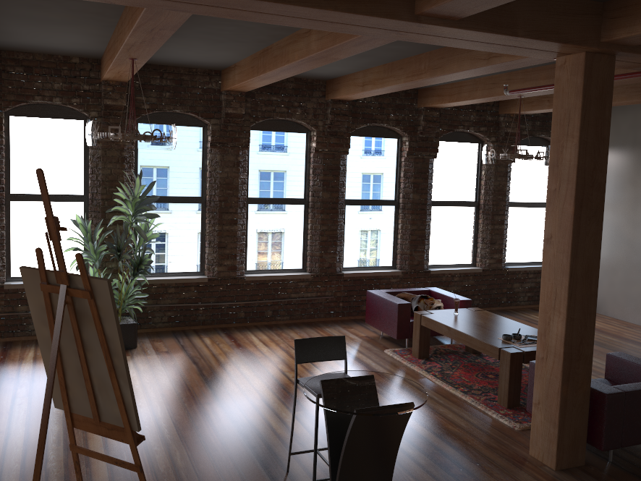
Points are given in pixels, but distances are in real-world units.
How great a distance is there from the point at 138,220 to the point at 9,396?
93.4 inches

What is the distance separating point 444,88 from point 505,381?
4330 millimetres

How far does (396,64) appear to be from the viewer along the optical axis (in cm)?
695

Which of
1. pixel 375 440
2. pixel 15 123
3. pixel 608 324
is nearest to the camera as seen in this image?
pixel 375 440

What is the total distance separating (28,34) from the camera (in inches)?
247

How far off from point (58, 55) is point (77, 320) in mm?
4949

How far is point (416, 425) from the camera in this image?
5586 mm

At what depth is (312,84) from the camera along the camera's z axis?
8.72 m

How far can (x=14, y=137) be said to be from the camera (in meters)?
7.64

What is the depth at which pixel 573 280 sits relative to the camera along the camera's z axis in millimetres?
4663

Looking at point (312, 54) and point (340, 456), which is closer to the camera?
point (340, 456)

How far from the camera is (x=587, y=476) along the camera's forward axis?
4756 mm

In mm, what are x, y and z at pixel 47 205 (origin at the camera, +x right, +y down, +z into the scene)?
(-1449, -189, 3413)

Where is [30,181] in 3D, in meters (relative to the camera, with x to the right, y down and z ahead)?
(-3.50, -0.72, 7.75)

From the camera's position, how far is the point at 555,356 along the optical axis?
479 cm

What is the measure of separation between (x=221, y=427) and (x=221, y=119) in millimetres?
4264

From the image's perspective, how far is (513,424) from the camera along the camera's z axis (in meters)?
5.62

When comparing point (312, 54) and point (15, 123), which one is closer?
point (312, 54)

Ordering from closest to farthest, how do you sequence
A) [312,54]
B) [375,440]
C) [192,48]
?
[375,440] → [312,54] → [192,48]

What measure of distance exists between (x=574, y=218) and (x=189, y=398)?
12.3 ft

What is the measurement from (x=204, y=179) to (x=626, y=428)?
576 cm

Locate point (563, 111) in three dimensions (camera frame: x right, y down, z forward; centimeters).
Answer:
(178, -95, 467)
